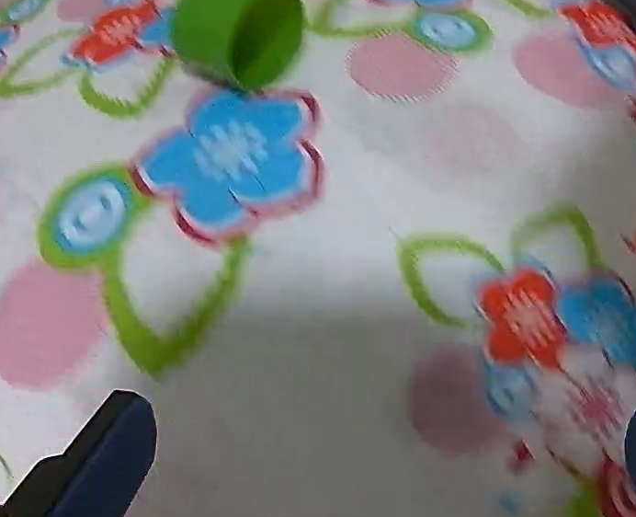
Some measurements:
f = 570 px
Input: Which has the larger depth value, pixel column 179, row 414 or pixel column 376, row 153?
A: pixel column 376, row 153
B: pixel column 179, row 414
Output: A
Input: Which is closer: pixel column 113, row 369, pixel column 191, row 139?
A: pixel column 191, row 139
B: pixel column 113, row 369
Output: B
Input: Depth of pixel column 485, row 367 from the viewer?
A: 15 inches
B: 3 inches
C: 7 inches
Output: C
Input: Please compute the straight-line distance between pixel column 113, row 369 and pixel column 191, row 139.
A: 9 inches
B: 18 inches
C: 4 inches
Output: C
